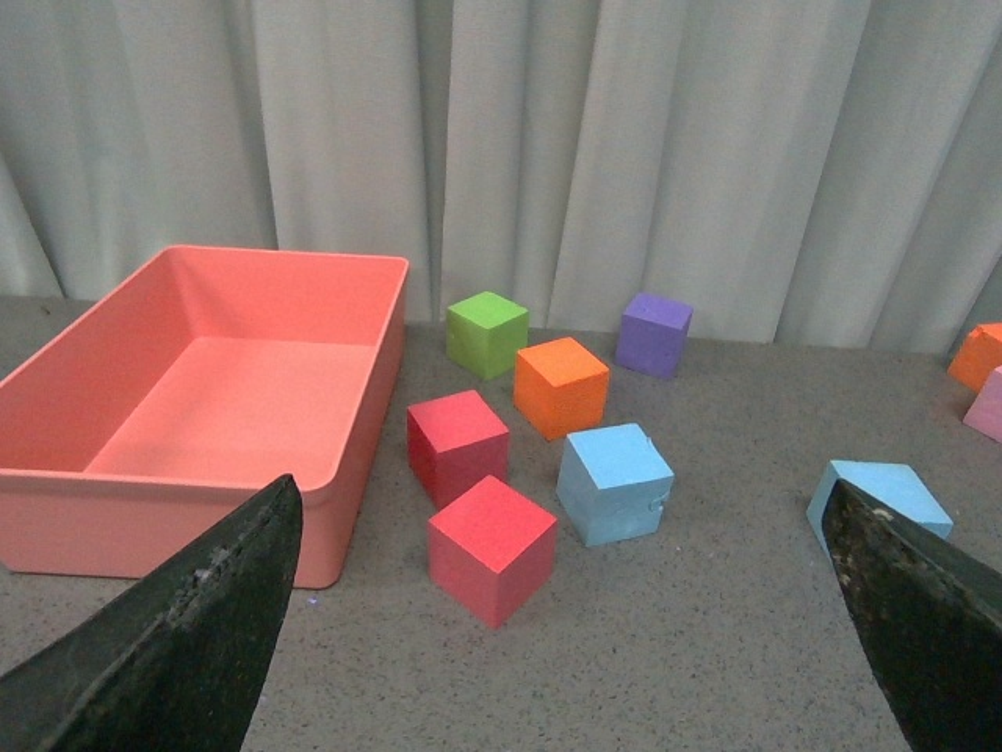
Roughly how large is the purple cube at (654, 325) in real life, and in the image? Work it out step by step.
Real size ~ 8.1 cm
Endpoints: (641, 372), (662, 298)
Apparent size = sqrt((662 - 641)**2 + (372 - 298)**2) = 77 px
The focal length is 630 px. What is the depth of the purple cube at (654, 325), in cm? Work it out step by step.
Distance from the camera = focal length * real size / apparent size = 630 * 8.1 / 77 = 66.3 cm
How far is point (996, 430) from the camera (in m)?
0.598
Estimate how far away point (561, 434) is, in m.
0.559
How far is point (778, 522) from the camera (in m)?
0.489
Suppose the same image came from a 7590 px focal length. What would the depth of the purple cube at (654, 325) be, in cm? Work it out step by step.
Distance from the camera = focal length * real size / apparent size = 7590 * 8.1 / 77 = 798.4 cm
